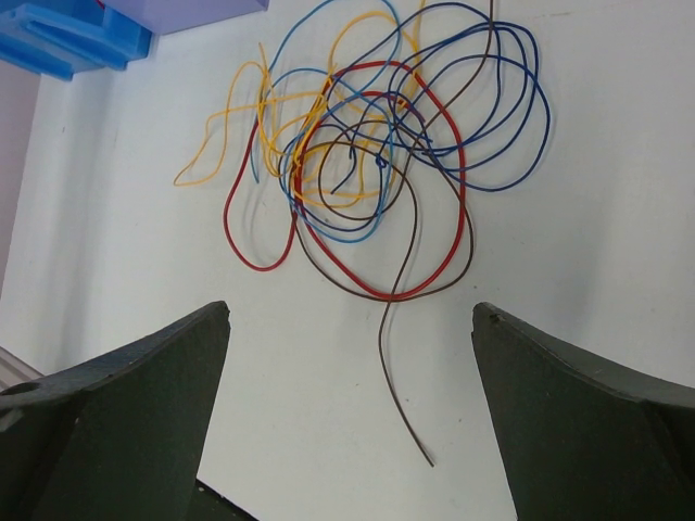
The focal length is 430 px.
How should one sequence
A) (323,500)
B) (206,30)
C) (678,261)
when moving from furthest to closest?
1. (206,30)
2. (323,500)
3. (678,261)

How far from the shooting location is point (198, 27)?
43.9 cm

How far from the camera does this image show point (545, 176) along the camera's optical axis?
24.7cm

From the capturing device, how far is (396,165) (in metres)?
0.298

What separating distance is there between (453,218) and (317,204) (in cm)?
9.5

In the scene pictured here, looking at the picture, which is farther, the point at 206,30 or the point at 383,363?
the point at 206,30

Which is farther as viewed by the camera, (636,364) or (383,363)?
(383,363)

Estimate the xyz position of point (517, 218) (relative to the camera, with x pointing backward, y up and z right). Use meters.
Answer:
(-0.253, 0.027, 0.099)

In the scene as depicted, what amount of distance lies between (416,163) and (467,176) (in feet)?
0.124

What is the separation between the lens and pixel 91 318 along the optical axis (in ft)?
1.622

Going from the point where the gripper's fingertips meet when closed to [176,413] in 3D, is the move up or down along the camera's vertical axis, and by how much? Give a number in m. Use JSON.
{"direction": "down", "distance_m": 0.021}

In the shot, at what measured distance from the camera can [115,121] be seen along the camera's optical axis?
506 mm

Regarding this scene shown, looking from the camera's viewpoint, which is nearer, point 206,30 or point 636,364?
point 636,364

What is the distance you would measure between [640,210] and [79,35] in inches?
20.37

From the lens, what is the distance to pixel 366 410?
294 mm

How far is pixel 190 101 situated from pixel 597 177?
14.97 inches

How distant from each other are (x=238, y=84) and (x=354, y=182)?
17.4 cm

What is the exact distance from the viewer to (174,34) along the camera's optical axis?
0.461 m

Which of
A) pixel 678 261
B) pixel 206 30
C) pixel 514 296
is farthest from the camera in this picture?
pixel 206 30

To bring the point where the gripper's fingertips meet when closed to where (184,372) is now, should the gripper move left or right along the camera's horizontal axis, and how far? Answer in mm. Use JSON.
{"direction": "left", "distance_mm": 43}

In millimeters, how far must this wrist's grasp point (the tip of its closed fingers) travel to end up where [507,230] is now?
147

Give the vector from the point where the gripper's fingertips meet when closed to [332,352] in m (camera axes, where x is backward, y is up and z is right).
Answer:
(-0.164, -0.049, -0.013)

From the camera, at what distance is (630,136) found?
226 millimetres

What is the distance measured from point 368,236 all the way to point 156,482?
0.229 metres

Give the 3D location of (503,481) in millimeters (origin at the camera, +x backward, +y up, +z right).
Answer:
(-244, -126, 88)

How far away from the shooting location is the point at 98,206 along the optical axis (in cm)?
50.9

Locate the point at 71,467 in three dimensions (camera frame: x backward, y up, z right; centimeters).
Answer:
(-6.7, -3.3, -4.5)
